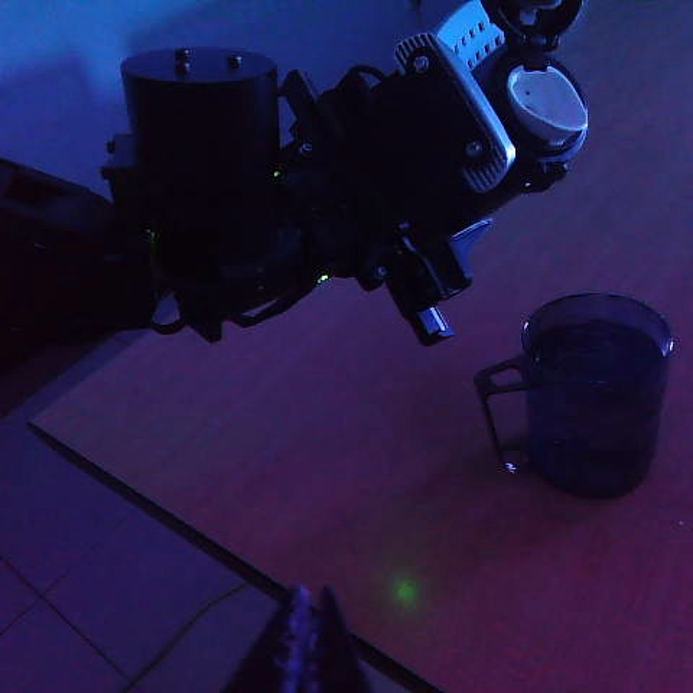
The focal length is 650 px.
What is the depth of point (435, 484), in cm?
42.5
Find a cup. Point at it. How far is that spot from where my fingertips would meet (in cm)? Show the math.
Where the fingertips would meet: pixel (305, 600), depth ≈ 9.6 cm
Cup: pixel (596, 393), depth ≈ 33.9 cm
Ahead = object depth - fingertip depth = 33.9 - 9.6 = 24.3 cm
Right of the fingertips ≈ 12.8 cm
Down from the fingertips ≈ -1.2 cm
Distance = sqrt(ahead^2 + right^2 + down^2) = sqrt(24.3^2 + 12.8^2 + (-1.2)^2) = 27.5 cm
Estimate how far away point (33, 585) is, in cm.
138.7
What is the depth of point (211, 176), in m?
0.28
